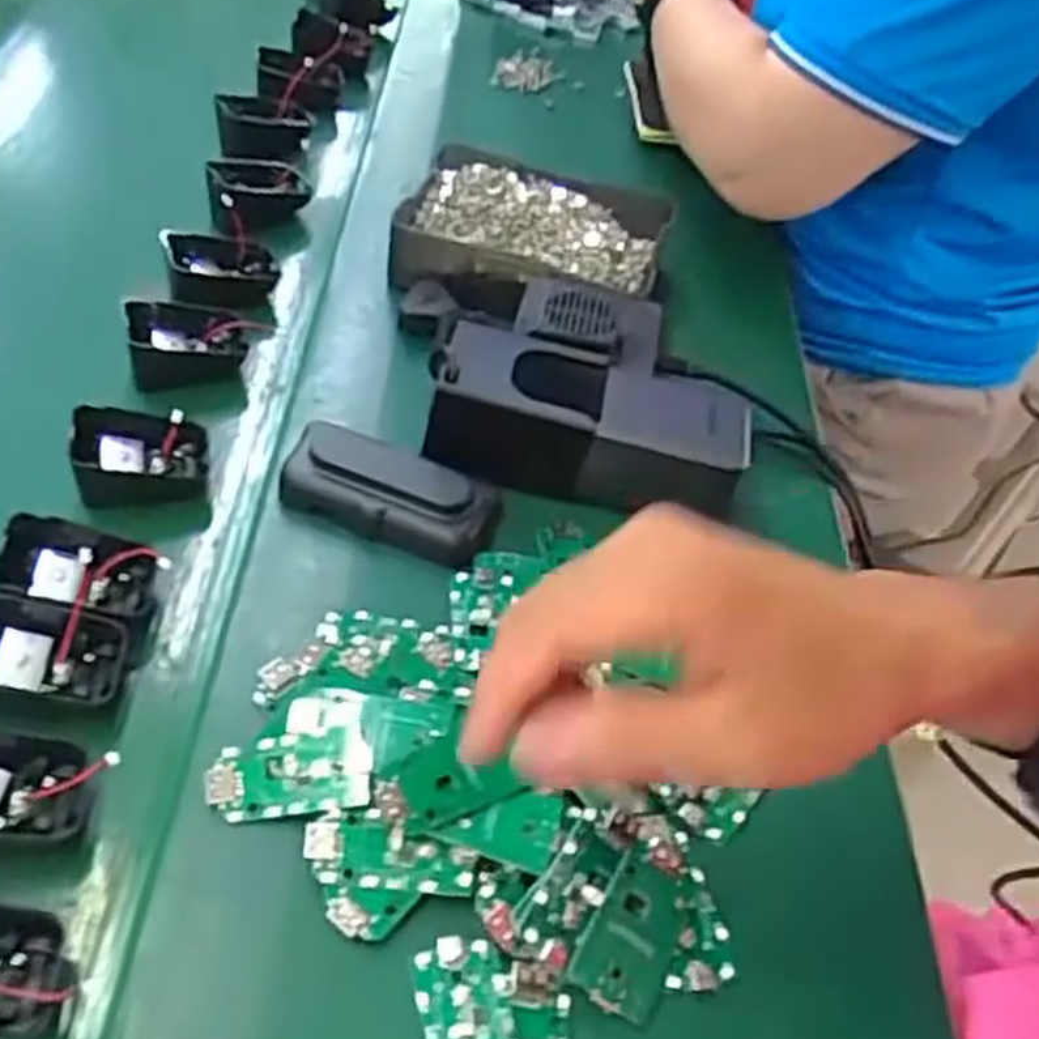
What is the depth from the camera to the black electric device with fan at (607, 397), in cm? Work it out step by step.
Opposite edges: (433, 364), (751, 428)
Real size parallel to the image plane ≈ 17.3 cm
Size in pixels = √((751 − 433)² + (428 − 364)²) = 324 px
Focal length ≈ 1020 px
Depth = focal length × real size ÷ size in pixels = 1020 × 17.3 ÷ 324 = 54.5 cm
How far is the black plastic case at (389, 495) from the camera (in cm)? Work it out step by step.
Opposite edges: (287, 455), (493, 536)
Real size parallel to the image plane ≈ 11.0 cm
Size in pixels = √((493 − 287)² + (536 − 455)²) = 221 px
Depth = focal length × real size ÷ size in pixels = 1020 × 11.0 ÷ 221 = 50.8 cm
